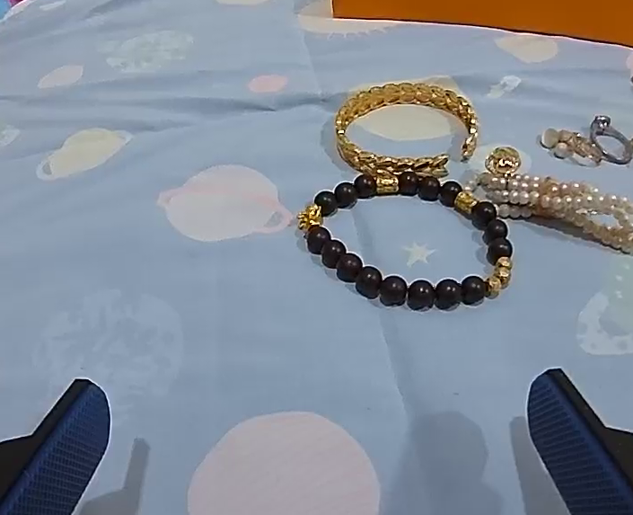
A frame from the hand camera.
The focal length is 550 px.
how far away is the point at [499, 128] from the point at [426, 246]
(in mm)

It comes to 76mm.

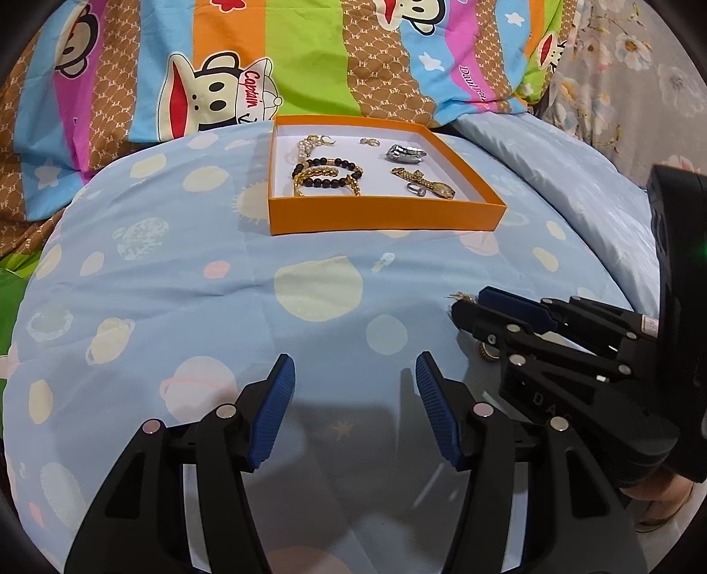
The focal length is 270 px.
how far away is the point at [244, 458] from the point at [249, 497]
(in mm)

It comes to 60mm.

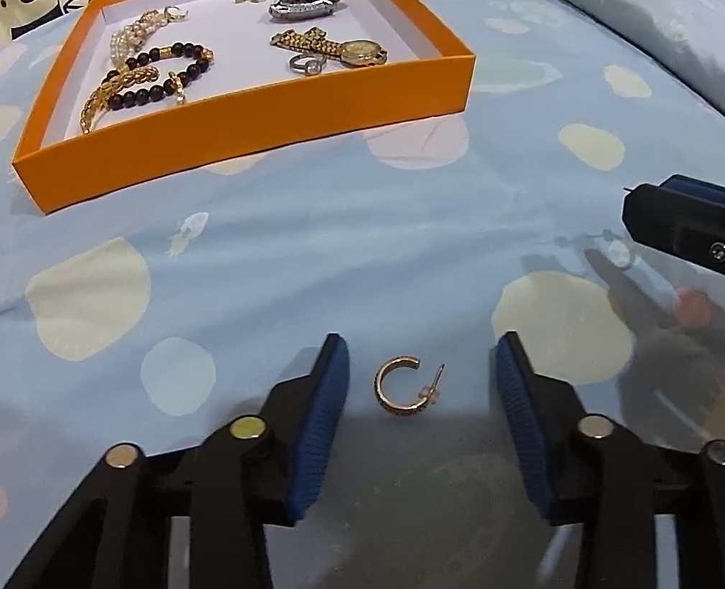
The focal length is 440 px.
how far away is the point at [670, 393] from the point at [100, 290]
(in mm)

It comes to 203mm.

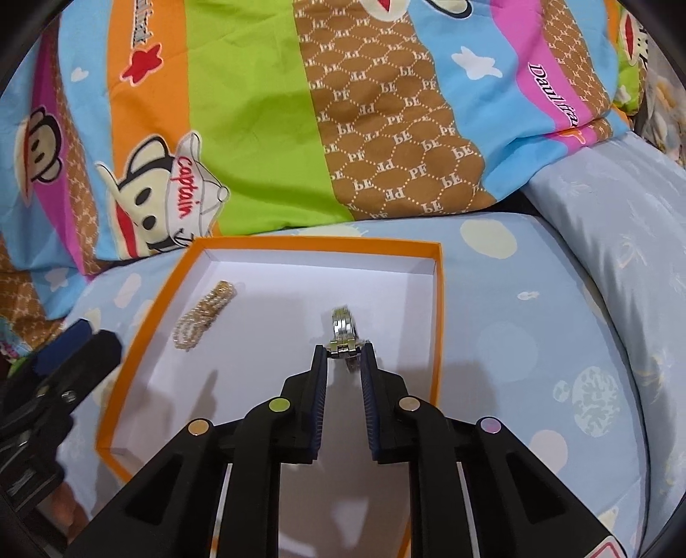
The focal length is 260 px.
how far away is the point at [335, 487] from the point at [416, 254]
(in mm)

It comes to 152mm.

